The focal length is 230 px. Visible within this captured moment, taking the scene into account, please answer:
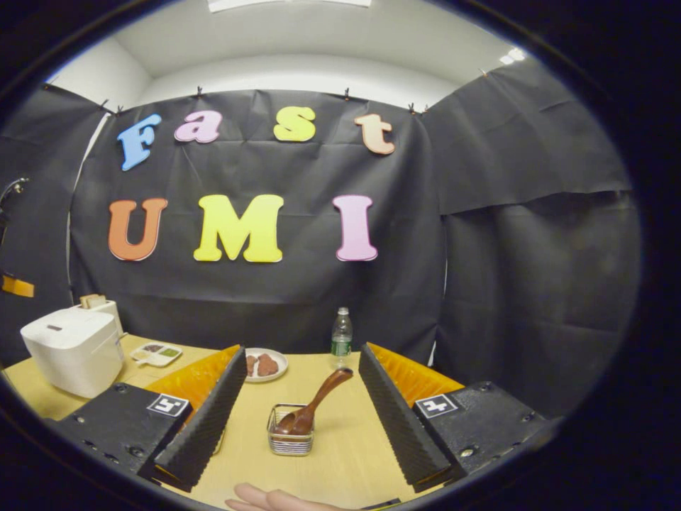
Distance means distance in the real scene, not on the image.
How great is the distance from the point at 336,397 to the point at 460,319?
64.8 cm

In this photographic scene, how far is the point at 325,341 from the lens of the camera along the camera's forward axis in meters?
0.872

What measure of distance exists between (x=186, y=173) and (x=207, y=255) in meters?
0.432

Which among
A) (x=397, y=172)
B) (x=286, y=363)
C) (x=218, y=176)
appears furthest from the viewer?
(x=397, y=172)

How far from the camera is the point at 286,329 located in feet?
2.726

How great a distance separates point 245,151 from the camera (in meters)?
0.838

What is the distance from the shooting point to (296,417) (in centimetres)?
28.8

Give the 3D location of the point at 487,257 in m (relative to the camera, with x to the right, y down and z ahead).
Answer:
(0.582, 0.003, 0.754)

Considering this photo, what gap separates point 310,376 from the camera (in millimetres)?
582

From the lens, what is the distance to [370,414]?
406 millimetres

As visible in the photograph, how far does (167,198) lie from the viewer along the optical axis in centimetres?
71.2

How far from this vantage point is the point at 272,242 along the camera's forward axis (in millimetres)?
850

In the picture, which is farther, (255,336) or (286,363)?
(255,336)

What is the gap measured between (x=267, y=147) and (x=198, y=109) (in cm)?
49.7

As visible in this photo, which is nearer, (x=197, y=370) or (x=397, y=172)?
(x=197, y=370)

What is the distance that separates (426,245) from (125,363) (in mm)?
1273

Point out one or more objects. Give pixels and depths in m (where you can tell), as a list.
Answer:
- wooden spoon [331,382]: 0.332 m
- bottle [342,336]: 0.632 m
- wire chopstick holder [289,430]
- table [335,453]
- plate [282,363]: 0.618 m

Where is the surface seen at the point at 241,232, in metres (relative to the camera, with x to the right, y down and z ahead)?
(-0.382, -0.105, 0.822)
